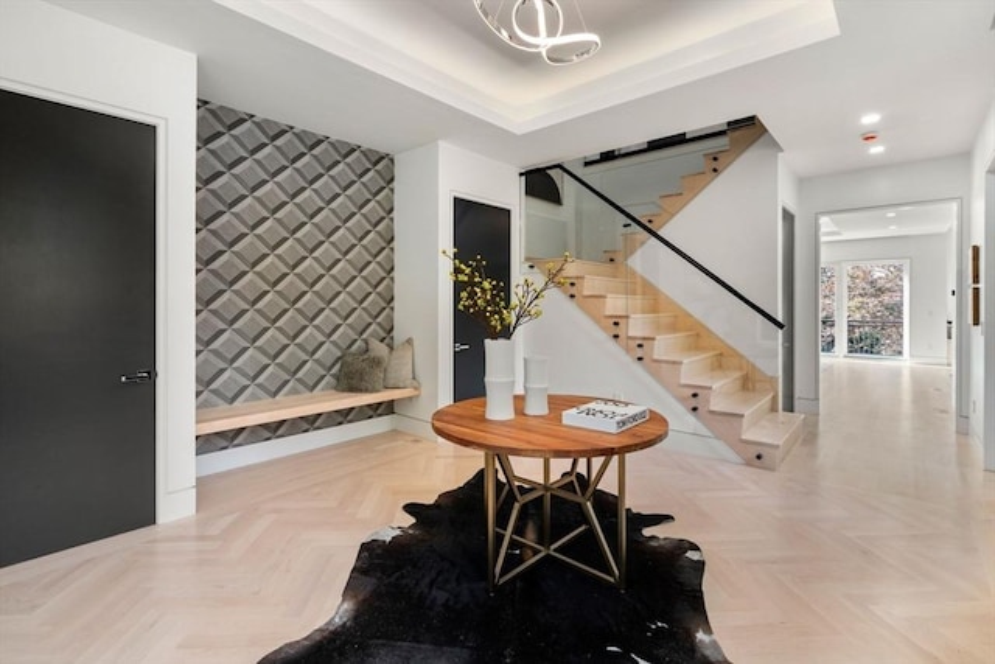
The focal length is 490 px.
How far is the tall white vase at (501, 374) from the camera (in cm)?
227.7
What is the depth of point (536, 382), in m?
2.365
